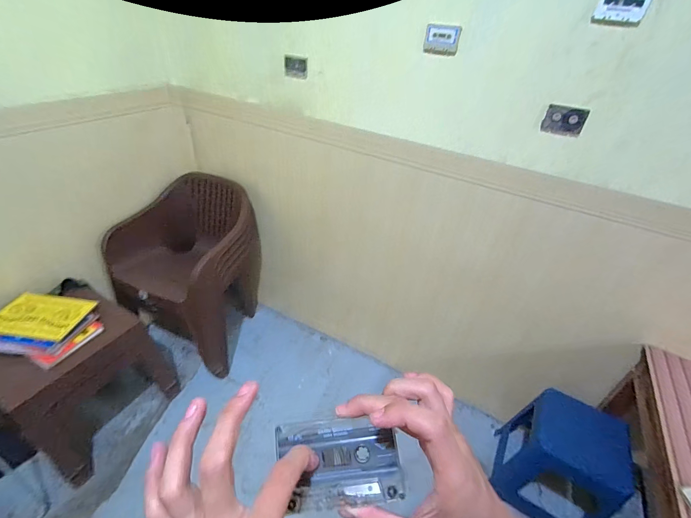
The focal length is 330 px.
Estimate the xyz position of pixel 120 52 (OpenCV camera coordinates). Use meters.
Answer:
(-0.963, -0.885, 1.395)

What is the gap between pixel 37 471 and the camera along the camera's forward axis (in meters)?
1.208

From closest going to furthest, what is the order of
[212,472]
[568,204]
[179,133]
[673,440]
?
[212,472]
[673,440]
[568,204]
[179,133]

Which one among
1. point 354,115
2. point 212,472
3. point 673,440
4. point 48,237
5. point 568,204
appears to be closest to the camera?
point 212,472

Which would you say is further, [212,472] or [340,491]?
[340,491]

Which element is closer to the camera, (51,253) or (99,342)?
(99,342)

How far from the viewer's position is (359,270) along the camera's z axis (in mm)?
1722

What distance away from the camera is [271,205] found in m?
1.654

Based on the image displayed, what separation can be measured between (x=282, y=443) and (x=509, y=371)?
155.7 centimetres

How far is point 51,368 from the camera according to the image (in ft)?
3.625

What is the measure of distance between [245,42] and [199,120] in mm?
494

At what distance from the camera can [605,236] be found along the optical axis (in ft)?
3.619

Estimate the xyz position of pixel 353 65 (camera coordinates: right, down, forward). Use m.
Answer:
(0.027, -0.680, 1.148)

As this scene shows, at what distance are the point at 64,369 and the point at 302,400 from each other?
0.960 meters

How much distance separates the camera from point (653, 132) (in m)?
0.981

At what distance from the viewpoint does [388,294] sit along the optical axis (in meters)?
1.695

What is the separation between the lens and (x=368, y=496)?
0.254 m

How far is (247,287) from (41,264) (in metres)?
0.902

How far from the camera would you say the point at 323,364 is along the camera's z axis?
1.743 metres

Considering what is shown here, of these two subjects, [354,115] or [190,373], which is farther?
[190,373]

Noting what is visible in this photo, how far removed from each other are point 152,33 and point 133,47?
0.105 meters

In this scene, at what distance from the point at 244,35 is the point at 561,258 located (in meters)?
1.496

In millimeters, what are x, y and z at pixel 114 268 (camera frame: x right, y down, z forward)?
(-1118, 47, 1580)
